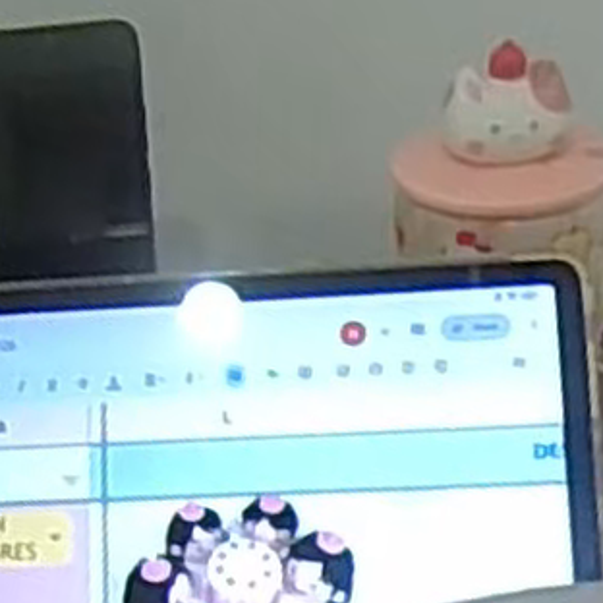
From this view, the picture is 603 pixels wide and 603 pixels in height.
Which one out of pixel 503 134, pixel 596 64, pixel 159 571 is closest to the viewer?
pixel 159 571

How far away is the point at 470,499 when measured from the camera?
44.8 cm

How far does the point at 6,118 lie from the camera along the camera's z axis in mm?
627

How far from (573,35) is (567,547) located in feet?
1.337

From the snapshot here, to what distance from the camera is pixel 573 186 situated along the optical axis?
0.599 metres

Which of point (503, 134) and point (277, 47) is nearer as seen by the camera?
point (503, 134)

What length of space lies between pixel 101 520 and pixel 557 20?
0.436 meters

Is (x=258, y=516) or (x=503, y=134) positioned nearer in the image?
(x=258, y=516)

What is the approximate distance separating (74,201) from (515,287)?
0.787 ft

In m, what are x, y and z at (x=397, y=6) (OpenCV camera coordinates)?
(0.047, -0.146, 0.737)

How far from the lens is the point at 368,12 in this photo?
72.9 cm

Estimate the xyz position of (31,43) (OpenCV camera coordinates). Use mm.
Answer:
(-118, -113, 626)

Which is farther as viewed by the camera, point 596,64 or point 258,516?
point 596,64

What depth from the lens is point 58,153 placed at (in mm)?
632

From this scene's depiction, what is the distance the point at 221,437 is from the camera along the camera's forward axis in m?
0.458

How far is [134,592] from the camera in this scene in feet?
1.462

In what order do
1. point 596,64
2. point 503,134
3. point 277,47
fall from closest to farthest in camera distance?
point 503,134, point 277,47, point 596,64

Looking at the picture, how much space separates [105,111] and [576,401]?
0.912 feet

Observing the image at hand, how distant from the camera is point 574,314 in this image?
45.8cm

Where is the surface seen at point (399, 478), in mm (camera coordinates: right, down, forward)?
(31, 56, 451)

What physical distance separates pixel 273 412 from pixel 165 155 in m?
0.219

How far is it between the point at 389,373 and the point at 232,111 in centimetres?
25.4

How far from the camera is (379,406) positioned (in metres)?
0.457
